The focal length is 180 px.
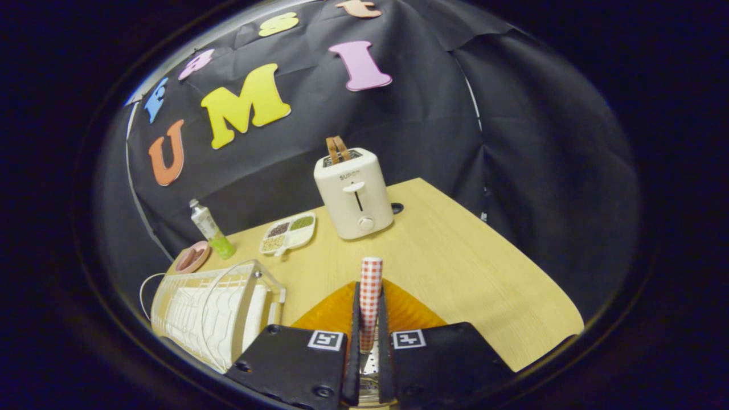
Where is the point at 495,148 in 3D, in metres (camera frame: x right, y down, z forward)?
(0.495, -0.276, 0.554)

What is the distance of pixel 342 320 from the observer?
86mm

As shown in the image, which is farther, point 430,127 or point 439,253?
point 430,127

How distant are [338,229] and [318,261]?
82 millimetres

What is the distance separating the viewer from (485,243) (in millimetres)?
252

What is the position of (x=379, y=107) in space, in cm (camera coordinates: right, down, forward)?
(3.3, -38.2, 51.3)

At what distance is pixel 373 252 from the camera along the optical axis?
316 millimetres

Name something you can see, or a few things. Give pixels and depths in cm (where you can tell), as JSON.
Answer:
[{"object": "orange plate", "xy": [329, 314], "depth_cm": 9.1}, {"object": "spoon", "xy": [371, 272], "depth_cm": 11.3}, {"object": "cream toaster", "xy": [354, 193], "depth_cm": 29.2}, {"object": "pink bowl", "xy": [192, 257]}, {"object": "green bottle", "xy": [212, 230]}, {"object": "white wire dish rack", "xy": [211, 313]}]

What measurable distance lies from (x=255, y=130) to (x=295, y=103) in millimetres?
172

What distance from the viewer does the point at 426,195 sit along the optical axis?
1.522ft

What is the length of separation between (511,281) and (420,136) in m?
0.566

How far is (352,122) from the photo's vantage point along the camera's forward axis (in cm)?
52.3

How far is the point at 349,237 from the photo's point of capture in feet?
1.114

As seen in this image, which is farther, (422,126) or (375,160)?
(422,126)

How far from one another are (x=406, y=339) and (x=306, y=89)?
68.8 centimetres

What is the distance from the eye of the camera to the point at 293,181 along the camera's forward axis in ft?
1.879

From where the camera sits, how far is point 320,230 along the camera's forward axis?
1.404 ft

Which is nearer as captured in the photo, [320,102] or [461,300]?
[461,300]
